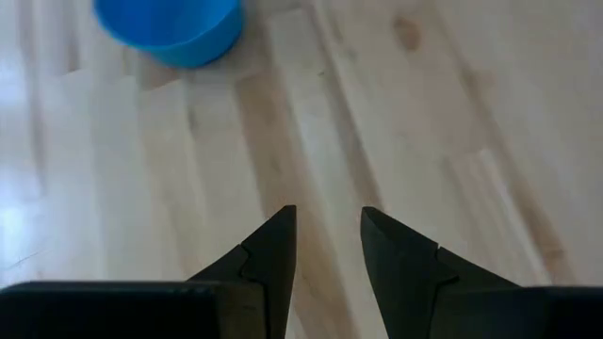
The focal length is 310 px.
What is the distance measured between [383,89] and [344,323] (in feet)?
0.590

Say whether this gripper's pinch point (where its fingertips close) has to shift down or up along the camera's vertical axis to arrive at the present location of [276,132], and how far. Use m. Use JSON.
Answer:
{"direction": "up", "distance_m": 0.052}

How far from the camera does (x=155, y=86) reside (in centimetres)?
27.4

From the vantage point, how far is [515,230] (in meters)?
0.213

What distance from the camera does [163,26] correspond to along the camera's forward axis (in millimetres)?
282

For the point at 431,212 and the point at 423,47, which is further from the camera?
the point at 423,47

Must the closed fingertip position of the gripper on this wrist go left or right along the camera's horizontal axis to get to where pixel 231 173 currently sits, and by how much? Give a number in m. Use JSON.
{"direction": "left", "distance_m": 0.069}

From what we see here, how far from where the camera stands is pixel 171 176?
0.253 m

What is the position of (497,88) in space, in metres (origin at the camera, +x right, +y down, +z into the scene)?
(0.151, -0.065, 0.235)

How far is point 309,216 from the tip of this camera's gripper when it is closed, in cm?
12.4

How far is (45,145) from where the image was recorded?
275mm

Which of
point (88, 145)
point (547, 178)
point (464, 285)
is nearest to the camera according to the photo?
point (464, 285)

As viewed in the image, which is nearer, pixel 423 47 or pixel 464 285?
pixel 464 285

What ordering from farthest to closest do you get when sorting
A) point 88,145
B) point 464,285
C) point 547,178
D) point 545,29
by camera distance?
point 88,145 → point 545,29 → point 547,178 → point 464,285

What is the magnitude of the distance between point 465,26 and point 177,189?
10.73 inches

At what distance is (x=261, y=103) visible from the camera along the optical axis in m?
0.257

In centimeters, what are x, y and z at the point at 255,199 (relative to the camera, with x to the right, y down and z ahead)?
(-3.8, 2.1, 24.0)

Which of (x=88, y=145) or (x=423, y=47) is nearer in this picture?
(x=423, y=47)

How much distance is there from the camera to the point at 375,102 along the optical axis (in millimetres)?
245

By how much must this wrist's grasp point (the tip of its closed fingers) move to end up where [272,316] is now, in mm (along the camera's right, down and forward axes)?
(-17, 11, -45)

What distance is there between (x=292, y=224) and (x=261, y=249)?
0.020 metres

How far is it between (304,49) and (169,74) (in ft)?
0.409

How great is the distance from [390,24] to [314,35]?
6.5 centimetres

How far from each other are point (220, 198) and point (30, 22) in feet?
0.924

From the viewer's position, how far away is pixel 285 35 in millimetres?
268

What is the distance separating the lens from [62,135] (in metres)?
0.275

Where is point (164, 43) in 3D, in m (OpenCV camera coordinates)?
(-0.127, -0.118, 0.276)
